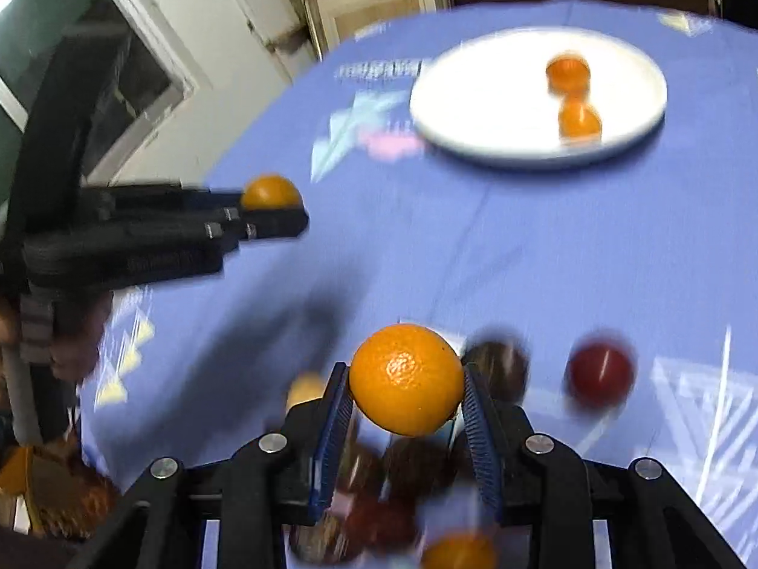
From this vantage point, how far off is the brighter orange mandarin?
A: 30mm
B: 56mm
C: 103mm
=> C
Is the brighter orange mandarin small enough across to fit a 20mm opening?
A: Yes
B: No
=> B
